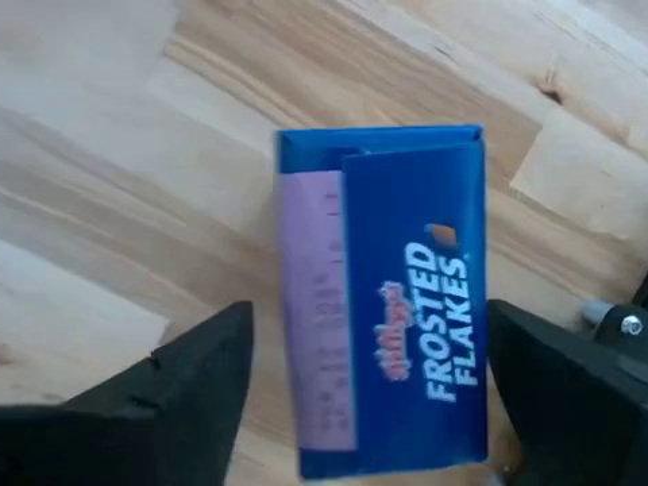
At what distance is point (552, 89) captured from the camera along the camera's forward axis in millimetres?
205

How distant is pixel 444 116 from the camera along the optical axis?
20.4 cm

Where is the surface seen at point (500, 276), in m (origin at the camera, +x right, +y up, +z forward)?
(0.088, -0.016, 0.214)

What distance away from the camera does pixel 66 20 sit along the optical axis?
19.1 centimetres

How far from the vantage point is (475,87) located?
7.99 inches

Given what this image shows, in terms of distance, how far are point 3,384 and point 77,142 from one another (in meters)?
0.119

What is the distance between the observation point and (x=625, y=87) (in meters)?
0.206

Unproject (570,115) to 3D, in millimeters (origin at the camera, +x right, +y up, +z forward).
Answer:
(119, 62, 207)

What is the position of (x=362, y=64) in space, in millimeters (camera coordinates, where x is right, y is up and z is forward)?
(18, 82, 199)

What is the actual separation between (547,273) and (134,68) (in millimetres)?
218

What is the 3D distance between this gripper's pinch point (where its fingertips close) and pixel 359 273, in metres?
0.022

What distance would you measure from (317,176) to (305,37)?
132mm

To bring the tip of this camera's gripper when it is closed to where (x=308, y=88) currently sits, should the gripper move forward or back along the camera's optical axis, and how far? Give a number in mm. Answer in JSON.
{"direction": "forward", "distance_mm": 91}

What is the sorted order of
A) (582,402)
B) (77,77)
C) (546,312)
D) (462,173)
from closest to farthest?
(582,402), (462,173), (77,77), (546,312)

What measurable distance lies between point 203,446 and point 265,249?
0.137 m

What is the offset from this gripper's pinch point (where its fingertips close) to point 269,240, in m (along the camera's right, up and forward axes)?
(-0.039, 0.020, 0.097)

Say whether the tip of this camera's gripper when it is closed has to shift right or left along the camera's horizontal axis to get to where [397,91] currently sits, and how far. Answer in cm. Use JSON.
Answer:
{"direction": "right", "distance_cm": 2.1}

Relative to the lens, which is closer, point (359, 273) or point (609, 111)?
point (359, 273)

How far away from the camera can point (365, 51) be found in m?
0.199

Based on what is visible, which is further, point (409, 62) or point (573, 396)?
point (409, 62)

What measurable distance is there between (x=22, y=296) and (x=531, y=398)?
21.5 centimetres

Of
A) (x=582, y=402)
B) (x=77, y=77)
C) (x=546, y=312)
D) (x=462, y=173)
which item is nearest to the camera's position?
(x=582, y=402)

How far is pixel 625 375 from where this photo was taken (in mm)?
66

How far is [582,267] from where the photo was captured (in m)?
0.216

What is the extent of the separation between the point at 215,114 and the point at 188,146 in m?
0.019

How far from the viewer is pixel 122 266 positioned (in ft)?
0.668
